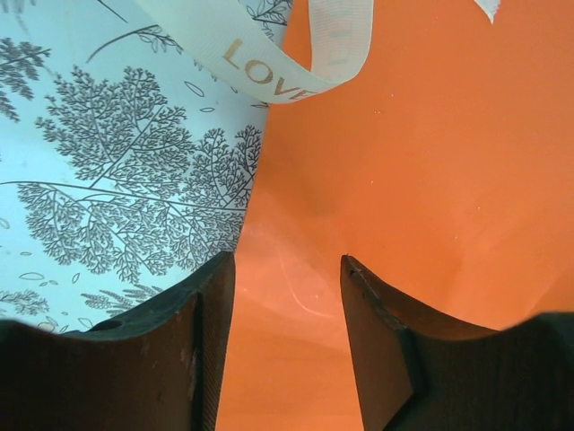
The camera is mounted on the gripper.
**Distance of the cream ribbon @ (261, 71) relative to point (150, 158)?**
The actual distance between point (150, 158) and the cream ribbon @ (261, 71) is close to 6.8 centimetres.

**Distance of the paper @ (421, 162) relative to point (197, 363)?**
The actual distance between point (197, 363) and the paper @ (421, 162) is close to 14.1 centimetres.

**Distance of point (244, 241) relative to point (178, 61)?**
The actual distance between point (178, 61) and point (244, 241) is close to 9.0 centimetres.

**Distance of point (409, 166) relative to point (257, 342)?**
The actual distance between point (257, 342) and point (409, 166) is close to 13.8 centimetres.

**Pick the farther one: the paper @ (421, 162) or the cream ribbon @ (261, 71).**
Between the paper @ (421, 162) and the cream ribbon @ (261, 71), the more distant from the lens is the paper.

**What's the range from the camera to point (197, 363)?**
The camera sees point (197, 363) at a depth of 8.9 centimetres.

